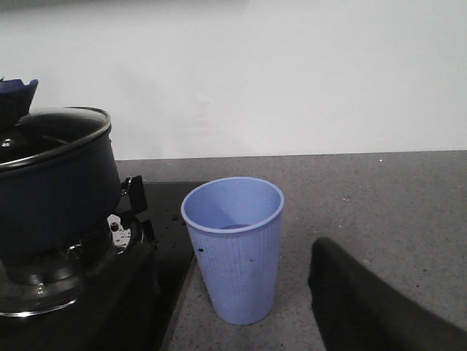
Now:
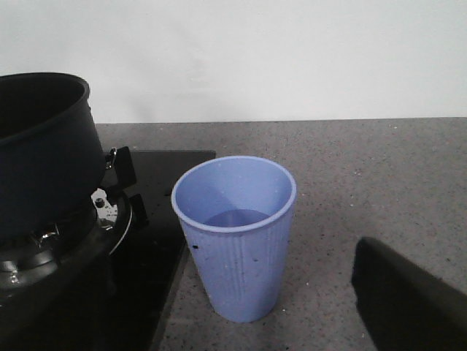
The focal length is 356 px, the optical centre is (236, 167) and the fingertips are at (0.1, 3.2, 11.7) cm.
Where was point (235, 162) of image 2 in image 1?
[234, 182]
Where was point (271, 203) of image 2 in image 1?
[265, 214]
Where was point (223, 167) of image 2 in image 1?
[224, 186]
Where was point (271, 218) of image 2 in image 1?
[263, 221]
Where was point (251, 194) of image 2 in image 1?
[248, 209]
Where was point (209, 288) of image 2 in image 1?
[213, 290]
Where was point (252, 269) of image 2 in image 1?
[249, 269]
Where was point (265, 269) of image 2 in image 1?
[259, 270]
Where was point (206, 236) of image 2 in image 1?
[210, 238]
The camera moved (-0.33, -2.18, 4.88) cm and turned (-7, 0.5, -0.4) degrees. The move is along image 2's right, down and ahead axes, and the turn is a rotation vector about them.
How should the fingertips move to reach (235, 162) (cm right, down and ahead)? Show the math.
Same point in image 1: (234, 182)
Lens distortion: small
Without the rotation = (234, 182) rotated by (7, -0.5, 0.4) degrees = (231, 138)
Disparity in y = 138 − 162 = -24 px
Pixels from centre = 138 − 167 = -29 px
Depth = (focal length × move down − pixels from centre × move ahead) / disparity = (356 × (-2.18) − (-29) × 4.88) / (-24) = (-776.08 − (-141.52)) / (-24) = -634.56 / (-24) = 26.4 cm
Right of the camera = (x − centre x) × depth / focal length = (235 − 236) × 26.4 / 356 = -0.1 cm
Down from the camera = (y − centre y) × depth / focal length = (162 − 167) × 26.4 / 356 = -0.4 cm
From the fingertips = (right, down, depth) − fingertips = (-0.1, -0.4, 26.4) − (0.1, 3.2, 11.7) = (-0.2, -3.6, 14.7) cm
Is that point where the fingertips would close? no
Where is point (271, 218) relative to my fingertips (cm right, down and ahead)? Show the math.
Same point in image 1: (263, 221)
Lens distortion: small
Without the rotation = (263, 221) rotated by (7, -0.5, 0.4) degrees = (259, 177)
Disparity in y = 177 − 218 = -41 px
Pixels from centre = 177 − 167 = 10 px
Depth = (focal length × move down − pixels from centre × move ahead) / disparity = (356 × (-2.18) − 10 × 4.88) / (-41) = (-776.08 − 48.8) / (-41) = -824.88 / (-41) = 20.1 cm
Right of the camera = (x − centre x) × depth / focal length = (271 − 236) × 20.1 / 356 = 2.0 cm
Down from the camera = (y − centre y) × depth / focal length = (218 − 167) × 20.1 / 356 = 2.9 cm
From the fingertips = (right, down, depth) − fingertips = (2.0, 2.9, 20.1) − (0.1, 3.2, 11.7) = (1.9, -0.3, 8.4) cm
Is that point where the fingertips would close? no
